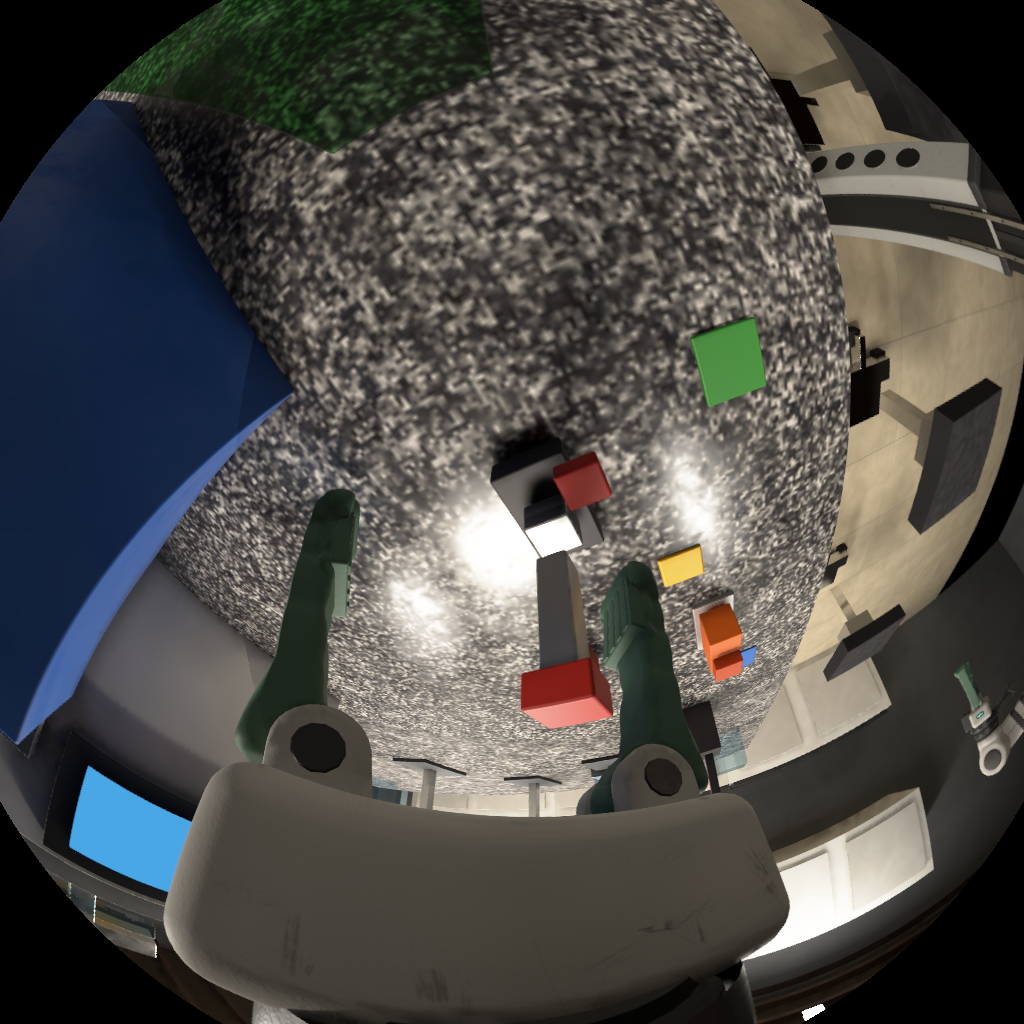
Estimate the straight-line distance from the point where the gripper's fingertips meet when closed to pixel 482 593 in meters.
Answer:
0.265

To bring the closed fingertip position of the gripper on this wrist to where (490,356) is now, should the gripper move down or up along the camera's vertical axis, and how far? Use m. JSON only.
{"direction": "up", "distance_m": 0.126}

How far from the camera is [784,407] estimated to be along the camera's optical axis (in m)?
0.237

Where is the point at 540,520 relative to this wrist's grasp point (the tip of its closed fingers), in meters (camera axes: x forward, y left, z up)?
(0.122, -0.029, 0.012)

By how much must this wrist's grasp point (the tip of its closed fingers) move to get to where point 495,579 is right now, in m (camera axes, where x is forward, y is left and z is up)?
(0.238, 0.009, -0.054)

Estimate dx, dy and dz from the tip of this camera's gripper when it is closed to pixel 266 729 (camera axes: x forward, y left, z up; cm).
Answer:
(-9.2, 3.3, -1.9)

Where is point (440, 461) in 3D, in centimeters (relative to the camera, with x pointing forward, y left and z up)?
(28.4, 5.8, 4.1)

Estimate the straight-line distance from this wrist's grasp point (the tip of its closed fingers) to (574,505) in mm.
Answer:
78

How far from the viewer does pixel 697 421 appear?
25.4 cm

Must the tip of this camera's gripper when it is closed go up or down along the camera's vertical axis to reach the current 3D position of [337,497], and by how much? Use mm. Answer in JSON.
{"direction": "up", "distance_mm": 23}

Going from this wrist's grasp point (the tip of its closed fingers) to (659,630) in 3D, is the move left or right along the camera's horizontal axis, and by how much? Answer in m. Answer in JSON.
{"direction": "right", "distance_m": 0.057}

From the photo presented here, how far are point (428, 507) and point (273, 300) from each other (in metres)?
0.225

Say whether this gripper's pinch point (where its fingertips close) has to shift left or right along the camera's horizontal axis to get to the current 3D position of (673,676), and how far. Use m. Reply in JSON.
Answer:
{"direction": "right", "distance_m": 0.054}

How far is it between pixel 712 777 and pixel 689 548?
0.631 metres

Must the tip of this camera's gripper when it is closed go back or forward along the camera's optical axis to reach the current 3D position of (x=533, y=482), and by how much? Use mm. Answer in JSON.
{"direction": "forward", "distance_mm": 131}

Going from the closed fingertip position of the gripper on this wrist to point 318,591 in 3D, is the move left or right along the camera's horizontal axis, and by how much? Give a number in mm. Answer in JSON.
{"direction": "left", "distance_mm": 39}

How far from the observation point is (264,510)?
320 mm

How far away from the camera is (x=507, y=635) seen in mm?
442

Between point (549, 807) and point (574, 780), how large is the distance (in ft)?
8.179

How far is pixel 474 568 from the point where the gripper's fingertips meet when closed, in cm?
23.3
